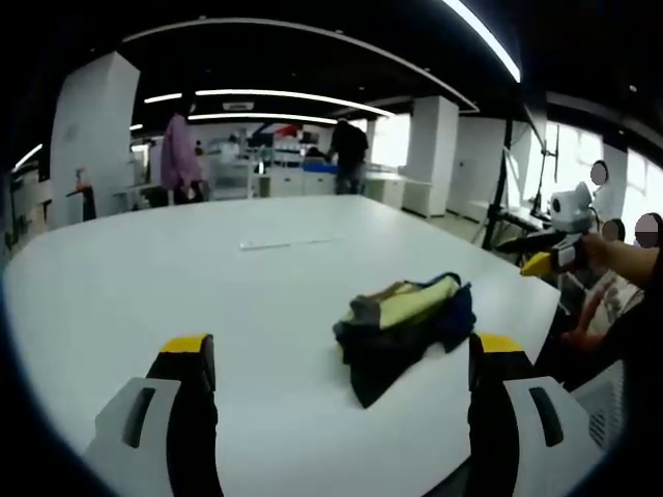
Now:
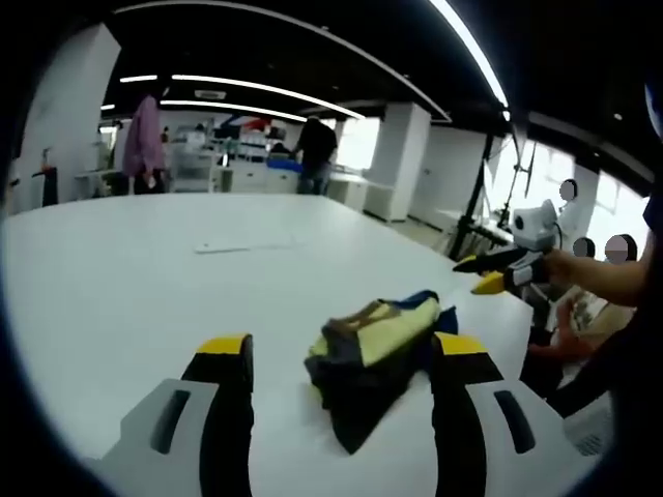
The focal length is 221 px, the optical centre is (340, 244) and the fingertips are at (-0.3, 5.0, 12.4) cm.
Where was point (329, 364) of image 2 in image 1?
[349, 325]
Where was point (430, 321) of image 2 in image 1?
[444, 296]
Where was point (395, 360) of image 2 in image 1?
[409, 327]
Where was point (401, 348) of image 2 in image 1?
[416, 316]
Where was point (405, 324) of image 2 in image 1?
[421, 297]
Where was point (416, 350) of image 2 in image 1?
[432, 322]
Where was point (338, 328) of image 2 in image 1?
[364, 302]
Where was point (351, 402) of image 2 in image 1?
[368, 360]
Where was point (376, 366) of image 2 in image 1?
[391, 329]
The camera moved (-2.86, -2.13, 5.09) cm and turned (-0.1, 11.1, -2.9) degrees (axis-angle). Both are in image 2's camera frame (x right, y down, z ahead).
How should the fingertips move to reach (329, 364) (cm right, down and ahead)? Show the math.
Match in image 1: (349, 325)
Lens distortion: too large to triangulate
Depth by eye: about 18.4 cm
Right of the camera: about -1.0 cm
Down from the camera: about 11.3 cm
From the fingertips = (right, down, depth) - fingertips = (-1.0, 11.3, 18.4) - (-0.3, 5.0, 12.4) = (-0.7, 6.3, 6.0) cm
Between the fingers? no
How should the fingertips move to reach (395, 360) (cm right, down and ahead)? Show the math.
Match in image 1: (409, 327)
Lens distortion: significant, but it mostly cancels in the depth
Corrected for the turn = (409, 327) rotated by (0.1, -11.1, 2.9) degrees = (360, 326)
Disparity in x = 360 - 395 = -35 px
Pixels from centre = 360 - 340 = 20 px
Depth = (focal length * move right - pixels from centre * move ahead) / disparity = (221 * (-2.86) - 20 * 5.09) / (-35) = (-632.06 - 101.8) / (-35) = -733.86 / (-35) = 21.0 cm
Right of the camera: about 6.0 cm
Down from the camera: about 12.6 cm
From the fingertips = (right, down, depth) - fingertips = (6.0, 12.6, 21.0) - (-0.3, 5.0, 12.4) = (6.3, 7.6, 8.6) cm
Between the fingers? no
